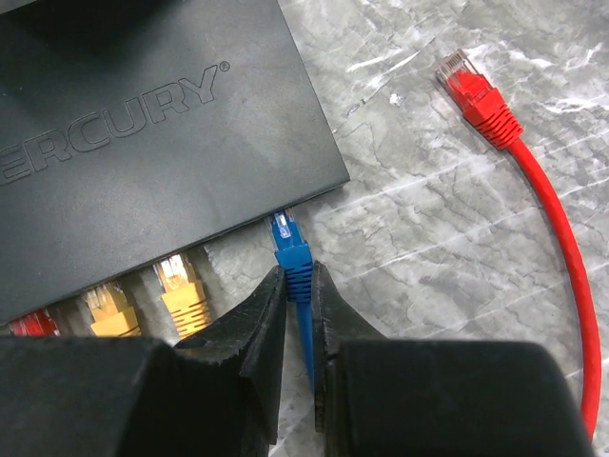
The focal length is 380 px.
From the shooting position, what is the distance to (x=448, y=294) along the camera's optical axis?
0.158 m

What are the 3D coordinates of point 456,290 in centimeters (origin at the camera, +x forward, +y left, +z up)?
(15.8, -6.1, -2.7)

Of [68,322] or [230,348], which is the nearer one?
[230,348]

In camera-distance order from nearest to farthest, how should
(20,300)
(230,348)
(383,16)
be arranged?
(230,348) → (20,300) → (383,16)

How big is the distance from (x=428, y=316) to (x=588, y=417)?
79 mm

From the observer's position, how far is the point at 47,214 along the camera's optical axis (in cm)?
13.9

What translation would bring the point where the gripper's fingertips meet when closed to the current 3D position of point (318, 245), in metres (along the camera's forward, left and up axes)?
(0.007, -0.008, 0.011)

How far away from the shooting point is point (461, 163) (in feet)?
0.520

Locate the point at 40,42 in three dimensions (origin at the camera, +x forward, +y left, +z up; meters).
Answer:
(0.141, 0.103, 0.070)

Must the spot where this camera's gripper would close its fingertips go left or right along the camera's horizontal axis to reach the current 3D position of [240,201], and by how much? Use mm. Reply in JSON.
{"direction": "left", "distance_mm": 21}

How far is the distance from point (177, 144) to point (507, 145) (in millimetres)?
132

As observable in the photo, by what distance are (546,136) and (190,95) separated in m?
0.148

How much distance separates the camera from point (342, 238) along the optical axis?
15.7 centimetres

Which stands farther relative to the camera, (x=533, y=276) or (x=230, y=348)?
(x=533, y=276)

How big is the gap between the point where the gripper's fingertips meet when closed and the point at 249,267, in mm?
21

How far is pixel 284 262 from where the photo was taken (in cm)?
14.3

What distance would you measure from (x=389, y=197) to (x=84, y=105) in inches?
4.90

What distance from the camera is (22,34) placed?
0.140 metres

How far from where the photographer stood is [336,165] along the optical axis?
141 millimetres

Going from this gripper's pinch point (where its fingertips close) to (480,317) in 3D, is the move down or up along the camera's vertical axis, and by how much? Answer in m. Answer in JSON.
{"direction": "down", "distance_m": 0.020}

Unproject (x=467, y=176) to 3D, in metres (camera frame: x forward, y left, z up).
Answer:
(0.158, -0.066, 0.021)

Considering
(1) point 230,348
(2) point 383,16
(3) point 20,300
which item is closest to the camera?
(1) point 230,348

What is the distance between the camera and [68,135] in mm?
140

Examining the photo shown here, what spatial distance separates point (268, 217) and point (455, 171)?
0.081 m

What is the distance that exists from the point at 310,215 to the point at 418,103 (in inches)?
2.59

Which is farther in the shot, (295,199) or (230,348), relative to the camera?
(295,199)

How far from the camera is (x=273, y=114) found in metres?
0.141
